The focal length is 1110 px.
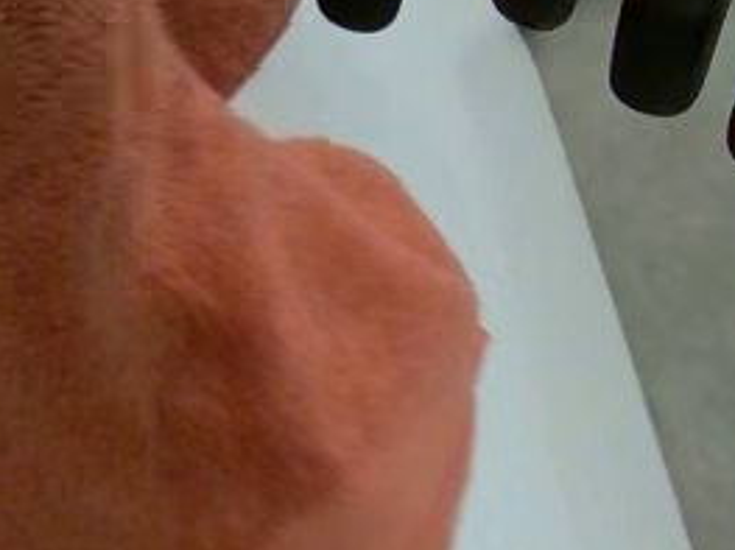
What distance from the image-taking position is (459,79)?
0.671 m

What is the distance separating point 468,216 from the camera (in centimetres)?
55.1

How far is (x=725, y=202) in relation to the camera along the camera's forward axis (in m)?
0.732

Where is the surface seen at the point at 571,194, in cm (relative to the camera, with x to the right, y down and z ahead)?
(14.3, -5.5, 79.5)

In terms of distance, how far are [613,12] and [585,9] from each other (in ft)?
0.091

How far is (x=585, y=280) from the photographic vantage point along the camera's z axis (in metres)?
0.705

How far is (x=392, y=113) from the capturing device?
1.731ft

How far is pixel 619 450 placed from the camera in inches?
22.88

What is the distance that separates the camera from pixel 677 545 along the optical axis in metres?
0.590

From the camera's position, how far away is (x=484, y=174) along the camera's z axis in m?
0.615

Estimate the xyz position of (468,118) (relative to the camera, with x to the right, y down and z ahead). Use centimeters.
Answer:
(5.7, -8.7, 64.6)

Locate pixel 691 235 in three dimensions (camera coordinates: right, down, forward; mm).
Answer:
(210, -24, 734)

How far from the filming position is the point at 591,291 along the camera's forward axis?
0.703 metres
